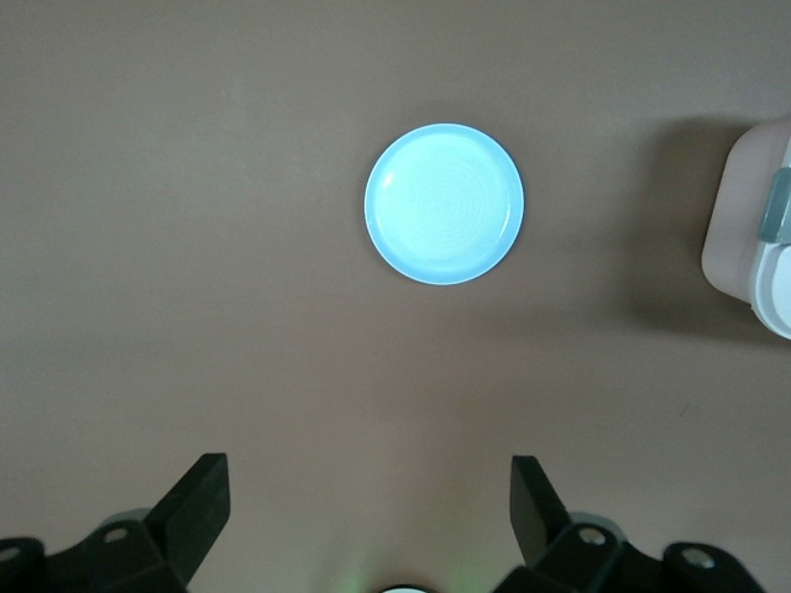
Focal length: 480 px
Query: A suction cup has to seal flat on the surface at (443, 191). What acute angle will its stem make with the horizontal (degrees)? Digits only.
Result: 90
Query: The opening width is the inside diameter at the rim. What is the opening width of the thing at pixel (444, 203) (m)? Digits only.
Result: 0.17
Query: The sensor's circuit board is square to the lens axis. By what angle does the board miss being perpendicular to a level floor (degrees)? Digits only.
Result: 77
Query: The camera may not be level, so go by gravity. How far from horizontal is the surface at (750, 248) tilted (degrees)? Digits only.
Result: 74
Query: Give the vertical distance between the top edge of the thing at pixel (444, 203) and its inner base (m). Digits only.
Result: 0.01
